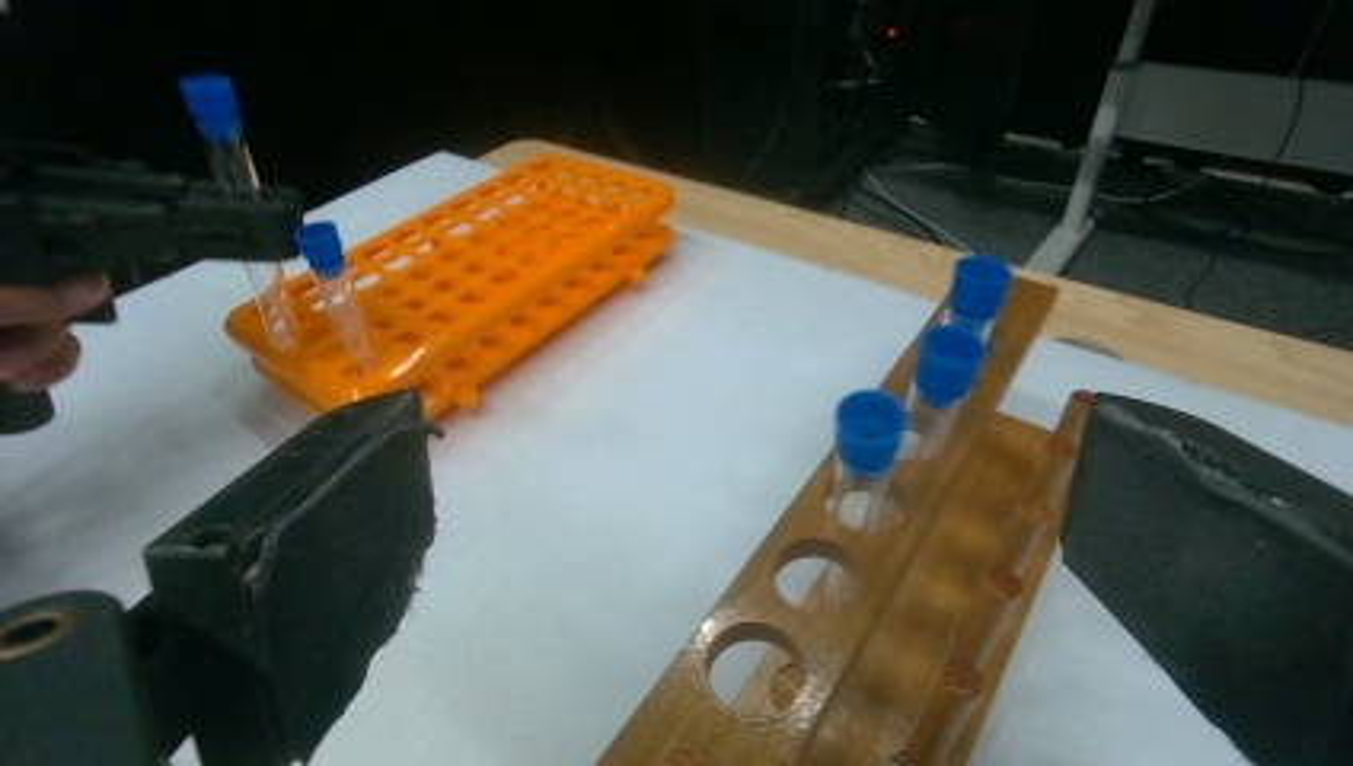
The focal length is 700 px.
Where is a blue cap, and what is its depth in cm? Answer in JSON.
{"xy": [872, 416], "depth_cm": 16.8}
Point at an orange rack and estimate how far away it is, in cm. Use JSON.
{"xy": [480, 276], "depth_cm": 37.3}
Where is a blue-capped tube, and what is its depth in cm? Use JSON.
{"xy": [209, 90], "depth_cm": 24.6}
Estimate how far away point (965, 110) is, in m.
1.661
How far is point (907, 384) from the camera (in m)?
0.228
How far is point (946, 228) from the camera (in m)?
1.715
